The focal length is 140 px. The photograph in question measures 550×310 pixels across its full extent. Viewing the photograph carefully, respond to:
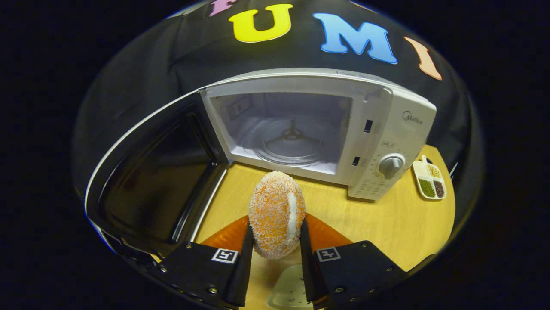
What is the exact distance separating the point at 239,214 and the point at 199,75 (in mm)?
786

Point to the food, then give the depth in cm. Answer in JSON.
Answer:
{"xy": [277, 214], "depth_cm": 11.2}

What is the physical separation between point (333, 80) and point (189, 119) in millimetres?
258

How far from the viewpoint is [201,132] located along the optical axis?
0.865 feet

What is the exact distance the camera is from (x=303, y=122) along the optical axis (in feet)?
1.365

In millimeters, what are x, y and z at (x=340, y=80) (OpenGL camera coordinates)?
(82, 112, -133)

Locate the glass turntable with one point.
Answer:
(290, 144)

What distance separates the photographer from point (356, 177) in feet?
0.716

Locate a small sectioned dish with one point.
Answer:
(429, 181)

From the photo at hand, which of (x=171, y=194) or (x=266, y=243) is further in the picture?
(x=171, y=194)

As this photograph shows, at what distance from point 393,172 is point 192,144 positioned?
1.195 feet

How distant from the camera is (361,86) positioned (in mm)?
126

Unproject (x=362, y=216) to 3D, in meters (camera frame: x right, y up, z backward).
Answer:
(0.179, -0.135, -0.218)

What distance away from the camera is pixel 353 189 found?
0.744ft

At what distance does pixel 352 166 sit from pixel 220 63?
74.9 centimetres

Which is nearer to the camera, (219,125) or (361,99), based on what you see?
(361,99)

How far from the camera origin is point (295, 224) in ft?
0.352

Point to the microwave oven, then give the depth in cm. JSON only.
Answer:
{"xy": [318, 129], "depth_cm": 38.1}

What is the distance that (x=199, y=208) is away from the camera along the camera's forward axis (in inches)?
9.74

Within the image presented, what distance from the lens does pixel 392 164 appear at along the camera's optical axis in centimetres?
14.7

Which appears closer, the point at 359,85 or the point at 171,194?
the point at 359,85

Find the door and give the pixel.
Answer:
[154, 172]
